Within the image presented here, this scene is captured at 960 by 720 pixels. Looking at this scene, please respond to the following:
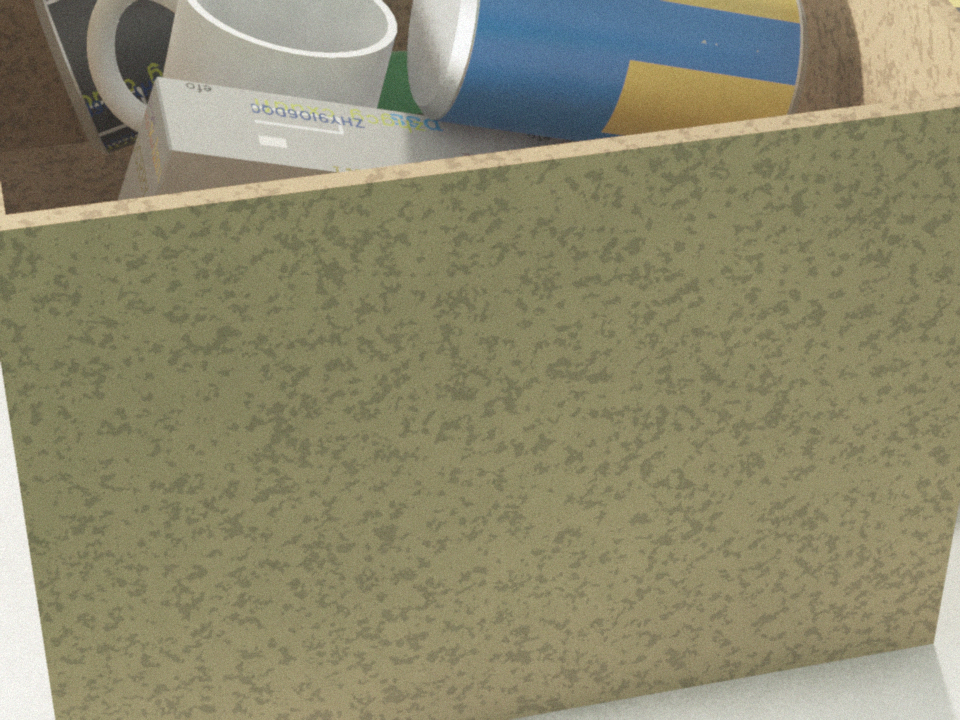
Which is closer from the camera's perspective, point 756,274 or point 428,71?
point 756,274

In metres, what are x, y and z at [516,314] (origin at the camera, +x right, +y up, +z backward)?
(0.011, 0.013, -0.657)

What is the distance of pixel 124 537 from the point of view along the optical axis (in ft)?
2.200

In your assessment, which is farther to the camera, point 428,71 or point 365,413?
point 428,71

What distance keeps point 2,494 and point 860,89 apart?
34.8 cm

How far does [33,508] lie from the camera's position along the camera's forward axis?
2.151ft

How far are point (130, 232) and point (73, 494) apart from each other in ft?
0.298

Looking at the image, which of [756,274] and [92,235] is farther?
[756,274]

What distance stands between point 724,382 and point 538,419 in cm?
5.9

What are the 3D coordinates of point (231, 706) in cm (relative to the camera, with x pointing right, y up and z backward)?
(-7.9, -11.1, -72.3)

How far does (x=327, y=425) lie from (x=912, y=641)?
24.2 centimetres

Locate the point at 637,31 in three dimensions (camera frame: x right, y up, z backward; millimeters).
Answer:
(51, 106, -731)

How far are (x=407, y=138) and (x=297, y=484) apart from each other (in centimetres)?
13.0

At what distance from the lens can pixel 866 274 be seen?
2.232 feet

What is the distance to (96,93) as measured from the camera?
0.892 meters

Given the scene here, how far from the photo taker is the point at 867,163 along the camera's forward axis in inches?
25.79

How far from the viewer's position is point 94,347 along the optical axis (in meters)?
0.627

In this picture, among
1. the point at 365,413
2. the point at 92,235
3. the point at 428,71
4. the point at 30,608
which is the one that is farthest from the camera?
the point at 30,608

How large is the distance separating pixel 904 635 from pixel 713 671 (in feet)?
0.228

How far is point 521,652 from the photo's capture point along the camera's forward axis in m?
0.741

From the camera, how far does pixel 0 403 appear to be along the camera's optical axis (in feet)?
2.926

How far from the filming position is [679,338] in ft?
2.222

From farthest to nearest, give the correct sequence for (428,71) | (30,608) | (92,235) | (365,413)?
(30,608) > (428,71) > (365,413) > (92,235)
